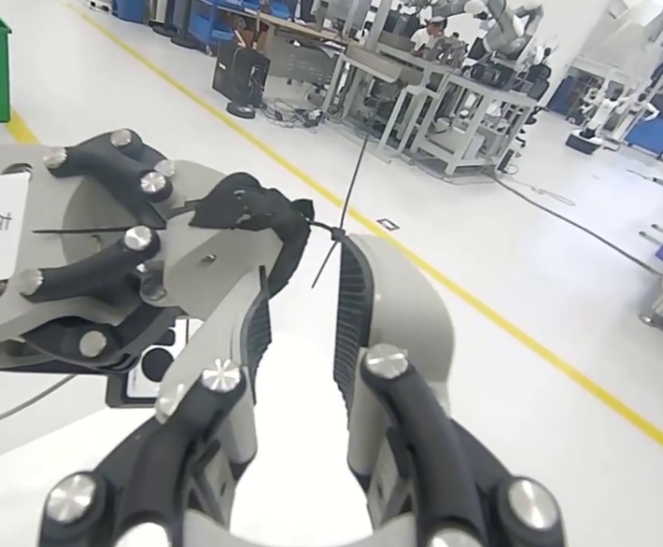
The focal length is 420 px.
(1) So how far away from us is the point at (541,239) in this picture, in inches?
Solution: 131.8in
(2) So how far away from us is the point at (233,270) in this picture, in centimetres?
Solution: 12.7cm
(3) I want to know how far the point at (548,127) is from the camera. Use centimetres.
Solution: 615.1cm
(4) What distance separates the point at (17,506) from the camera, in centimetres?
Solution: 31.8cm
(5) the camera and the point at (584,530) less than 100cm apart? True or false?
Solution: False
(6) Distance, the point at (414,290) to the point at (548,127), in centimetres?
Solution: 710.8cm
